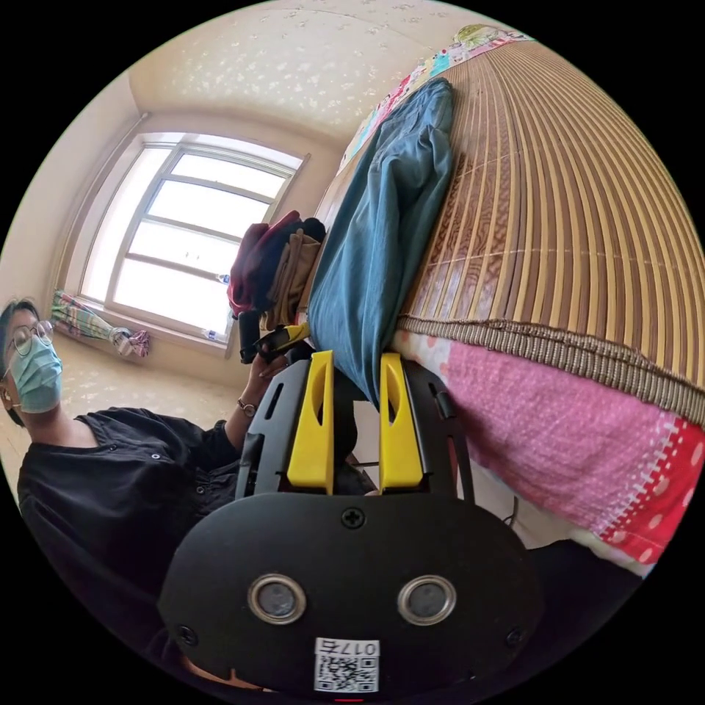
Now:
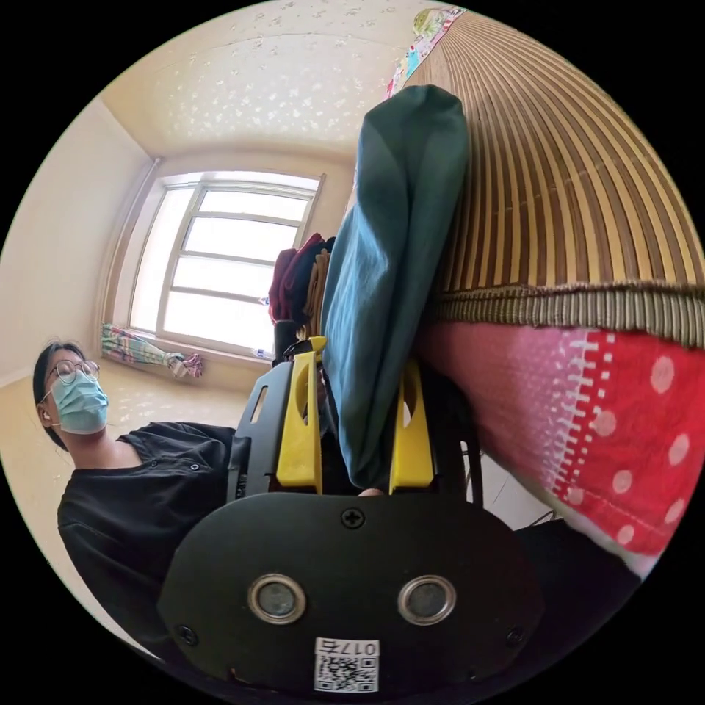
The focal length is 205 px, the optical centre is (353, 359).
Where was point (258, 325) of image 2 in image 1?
[213, 304]
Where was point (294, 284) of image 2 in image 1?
[261, 264]
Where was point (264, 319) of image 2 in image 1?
[219, 298]
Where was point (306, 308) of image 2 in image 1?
[271, 293]
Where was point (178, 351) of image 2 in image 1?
[125, 326]
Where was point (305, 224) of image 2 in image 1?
[279, 202]
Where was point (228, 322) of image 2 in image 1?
[180, 297]
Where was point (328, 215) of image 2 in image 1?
[304, 196]
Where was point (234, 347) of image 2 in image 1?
[185, 326]
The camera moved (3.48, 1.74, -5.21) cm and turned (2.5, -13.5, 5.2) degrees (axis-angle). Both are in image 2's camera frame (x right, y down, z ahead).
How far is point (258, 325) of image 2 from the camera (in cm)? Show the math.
Same point in image 1: (213, 304)
Lens distortion: too large to triangulate
Depth ≈ 175.3 cm
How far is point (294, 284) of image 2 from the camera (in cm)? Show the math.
Same point in image 1: (261, 264)
Lens distortion: too large to triangulate
Depth ≈ 59.4 cm
